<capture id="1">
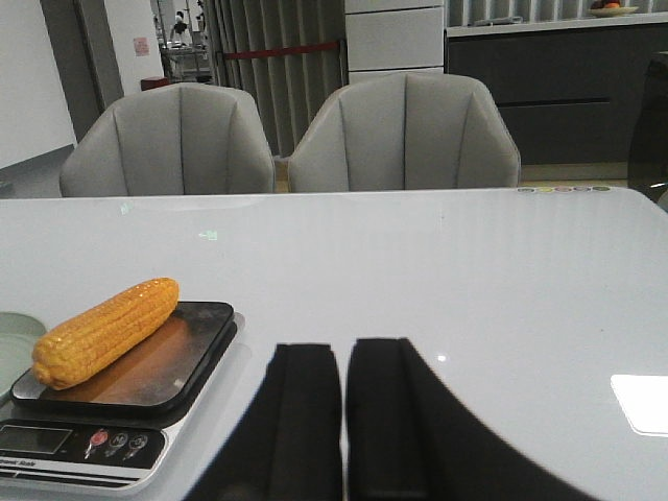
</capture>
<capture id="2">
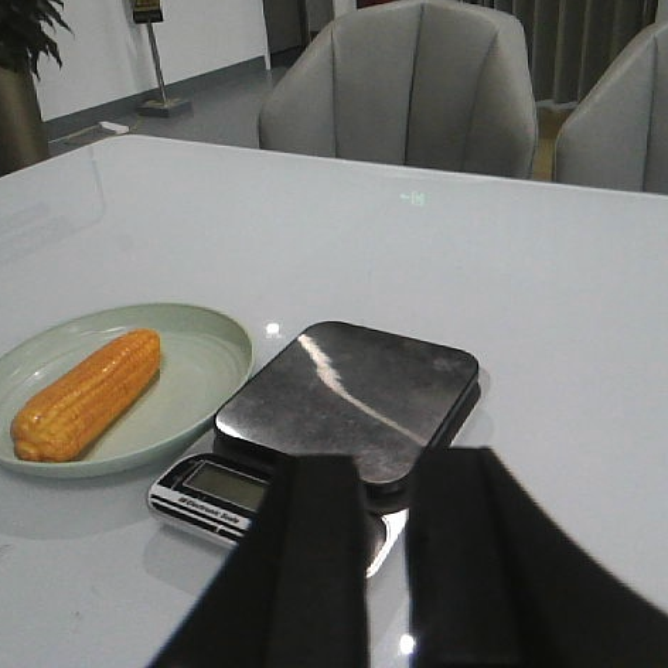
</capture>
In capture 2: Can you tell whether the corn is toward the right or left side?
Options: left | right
left
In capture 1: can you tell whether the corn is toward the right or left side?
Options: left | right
left
